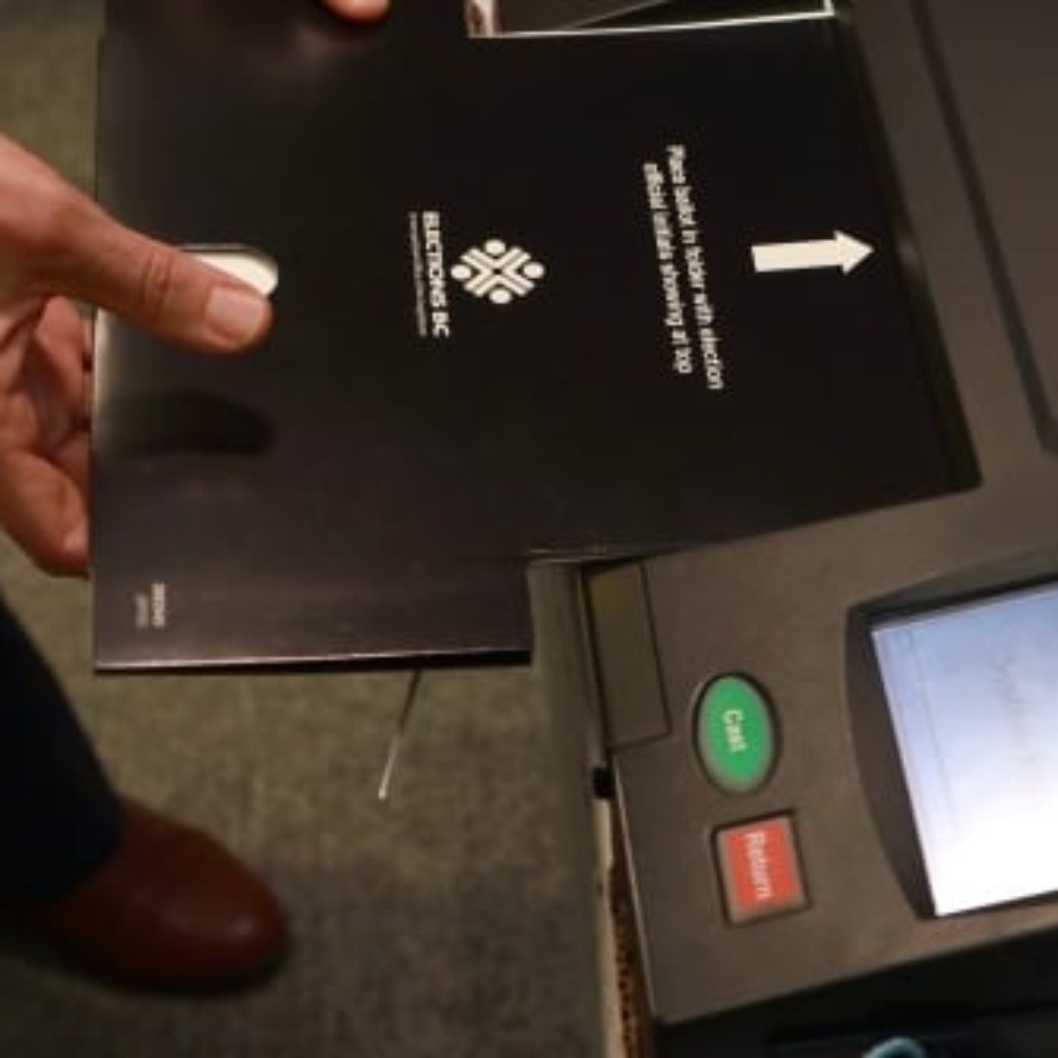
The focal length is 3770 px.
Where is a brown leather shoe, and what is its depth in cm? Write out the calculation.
Pixel: (168, 914)
Edge pixels: (30, 911), (288, 930)
Span in the image = sqrt((288 - 30)^2 + (930 - 911)^2) = 259 px
True span ≈ 15.0 cm
Distance from the camera = focal length * true span / span in the image = 3770 * 15.0 / 259 = 218.3 cm
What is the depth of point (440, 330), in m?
1.42
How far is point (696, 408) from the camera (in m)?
1.40
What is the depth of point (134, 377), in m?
1.44
